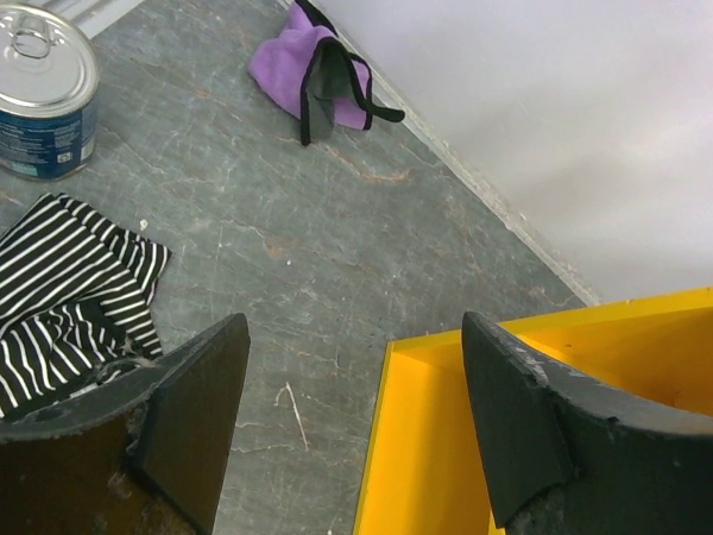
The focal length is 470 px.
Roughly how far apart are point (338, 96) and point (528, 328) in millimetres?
316

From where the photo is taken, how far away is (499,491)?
11.0 cm

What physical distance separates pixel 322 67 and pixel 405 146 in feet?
0.591

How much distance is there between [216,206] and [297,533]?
1.054 feet

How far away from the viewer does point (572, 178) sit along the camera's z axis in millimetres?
575

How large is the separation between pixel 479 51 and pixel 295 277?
32.2cm

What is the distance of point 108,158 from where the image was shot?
16.59 inches

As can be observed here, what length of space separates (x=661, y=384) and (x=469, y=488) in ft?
0.668

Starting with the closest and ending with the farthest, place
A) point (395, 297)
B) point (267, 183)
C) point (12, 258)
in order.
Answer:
point (12, 258)
point (267, 183)
point (395, 297)

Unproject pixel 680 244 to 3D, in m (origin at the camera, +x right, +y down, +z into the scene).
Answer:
(0.409, -0.029, 0.576)

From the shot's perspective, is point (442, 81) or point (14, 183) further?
point (442, 81)

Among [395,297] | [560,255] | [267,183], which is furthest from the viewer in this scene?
[560,255]

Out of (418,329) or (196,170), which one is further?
(418,329)

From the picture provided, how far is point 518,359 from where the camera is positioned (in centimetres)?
10.1

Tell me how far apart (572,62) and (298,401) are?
444 mm

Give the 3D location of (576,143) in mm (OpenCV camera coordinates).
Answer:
(258, -145, 536)

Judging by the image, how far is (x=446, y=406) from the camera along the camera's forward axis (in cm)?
50.9

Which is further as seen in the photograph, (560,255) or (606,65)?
(560,255)

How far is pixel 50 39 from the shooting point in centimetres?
31.8

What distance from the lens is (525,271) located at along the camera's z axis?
0.677 metres

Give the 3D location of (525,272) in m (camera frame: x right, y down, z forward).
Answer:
(0.248, 0.008, 0.677)

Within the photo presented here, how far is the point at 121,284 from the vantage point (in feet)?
1.221

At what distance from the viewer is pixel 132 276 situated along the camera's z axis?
0.380 meters
